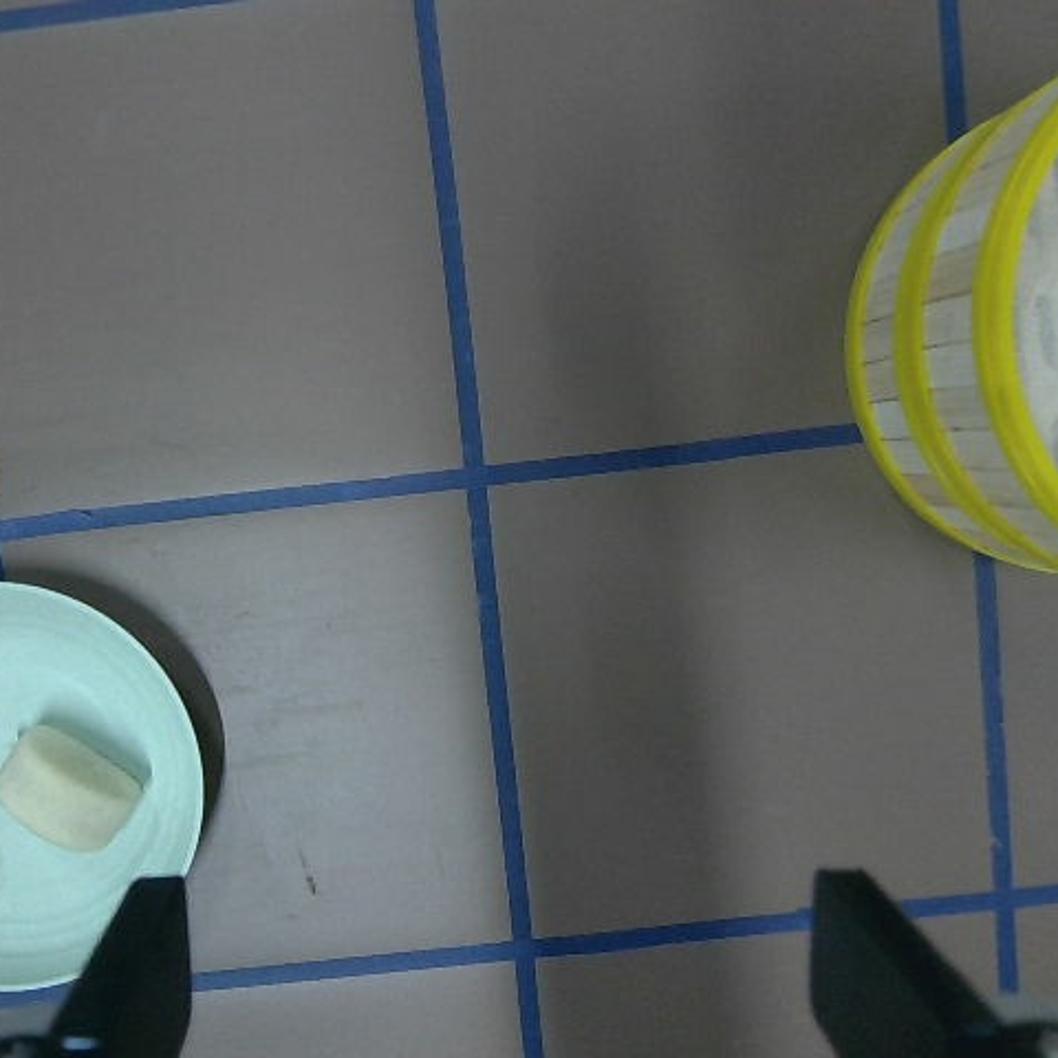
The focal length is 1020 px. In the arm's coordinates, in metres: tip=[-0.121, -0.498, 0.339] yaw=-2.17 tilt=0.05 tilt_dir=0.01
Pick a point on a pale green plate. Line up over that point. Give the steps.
Pale green plate: pixel (3, 909)
Where the gripper would land: (457, 602)
Offset right in the image ≈ -0.230 m
Offset up in the image ≈ -0.156 m
Image right, in the arm's axes = (cos(yaw), sin(yaw)) = (cos(-2.17), sin(-2.17)) = (-0.564, -0.826)
Image up, in the arm's axes = (-sin(yaw), cos(yaw)) = (0.826, -0.564)
Move = offset right × image right + offset up × image up = -0.230 × (-0.564, -0.826) + (-0.156) × (0.826, -0.564) = (0.001, 0.278) m
Goal = tip + move = (-0.121, -0.498) + (0.001, 0.278) = (-0.120, -0.220) m
Length of the move = √(0.001² + 0.278²) = 0.278 m
Lined up already (within 0.02 m)? 0.278 ≥ 0.02, so no
